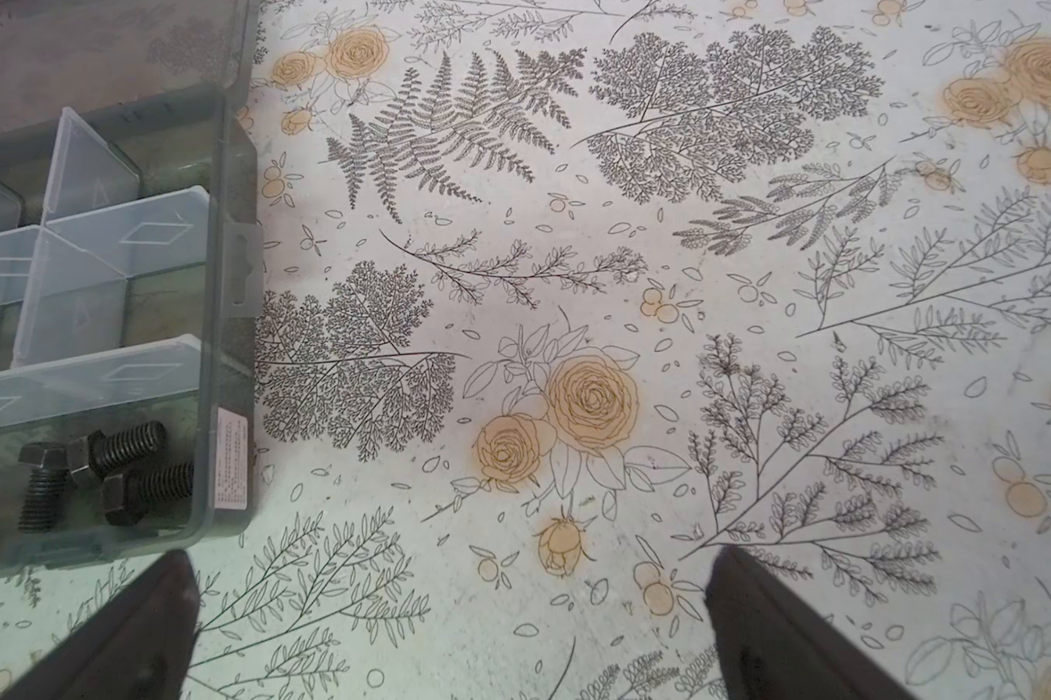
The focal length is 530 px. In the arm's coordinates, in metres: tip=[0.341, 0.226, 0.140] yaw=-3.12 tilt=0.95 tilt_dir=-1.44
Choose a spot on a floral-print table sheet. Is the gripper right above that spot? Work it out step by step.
Floral-print table sheet: pixel (731, 138)
Spot straight below the gripper: (498, 572)
Error right in the image ≈ 0.128 m
Error up in the image ≈ 0.182 m
Image right, in the arm's axes = (cos(yaw), sin(yaw)) = (cos(-3.12), sin(-3.12)) = (-1.000, -0.022)
Image up, in the arm's axes = (-sin(yaw), cos(yaw)) = (0.022, -1.000)
Move = error right × image right + error up × image up = 0.128 × (-1.000, -0.022) + 0.182 × (0.022, -1.000) = (-0.124, -0.185) m
Goal = tip + move = (0.341, 0.226) + (-0.124, -0.185) = (0.217, 0.041) m
Length of the move = √((-0.124)² + (-0.185)²) = 0.223 m
Lined up (within 0.02 m)? 0.223 ≥ 0.02, so no
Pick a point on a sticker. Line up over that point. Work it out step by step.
Sticker: pixel (230, 474)
Spot straight below the gripper: (498, 572)
Error right in the image ≈ -0.099 m
Error up in the image ≈ 0.033 m
Image right, in the arm's axes = (cos(yaw), sin(yaw)) = (cos(-3.12), sin(-3.12)) = (-1.000, -0.022)
Image up, in the arm's axes = (-sin(yaw), cos(yaw)) = (0.022, -1.000)
Move = error right × image right + error up × image up = -0.099 × (-1.000, -0.022) + 0.033 × (0.022, -1.000) = (0.100, -0.031) m
Goal = tip + move = (0.341, 0.226) + (0.100, -0.031) = (0.441, 0.195) m
Length of the move = √(0.100² + (-0.031)²) = 0.105 m
Lined up already (within 0.02 m)? 0.105 ≥ 0.02, so no
